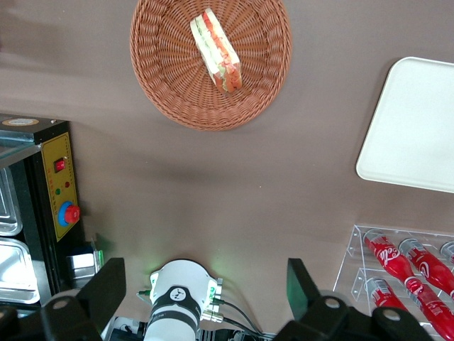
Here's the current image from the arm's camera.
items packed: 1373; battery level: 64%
[request] Please say distance from gripper finger tip until the sandwich at (216, 49). (Unit: cm) Round it. Just the number.
[reply] 39
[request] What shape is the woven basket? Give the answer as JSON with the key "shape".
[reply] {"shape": "round"}
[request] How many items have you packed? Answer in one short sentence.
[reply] I have packed 1373 items.
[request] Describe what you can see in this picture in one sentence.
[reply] Looking down past my gripper, I see a wrapped sandwich in a woven basket, a white tray, a clear bin of red bottles, and a black machine with a yellow panel on a grey-brown surface.
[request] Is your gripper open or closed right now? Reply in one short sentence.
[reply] My gripper is open, with its two black fingers spread wide apart.
